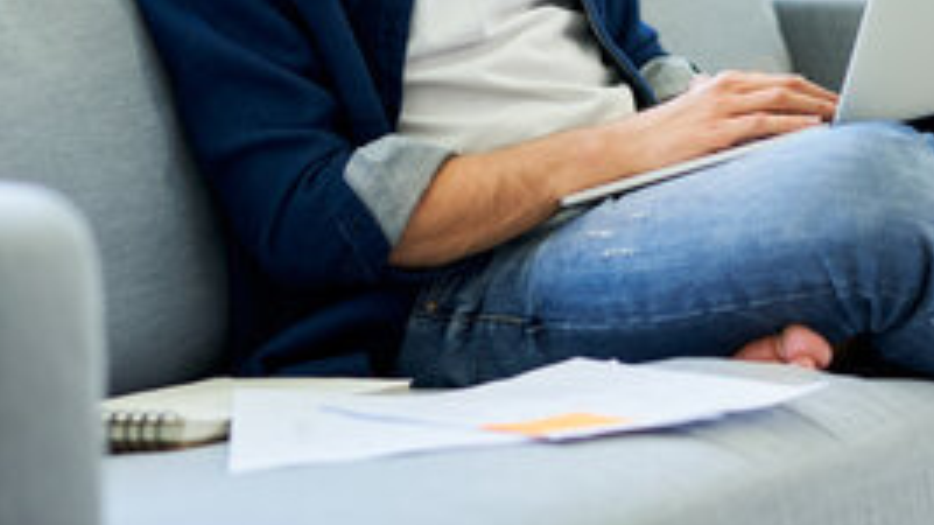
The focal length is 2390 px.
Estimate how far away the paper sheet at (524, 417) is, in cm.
146.9
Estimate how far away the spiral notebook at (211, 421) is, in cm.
151.7
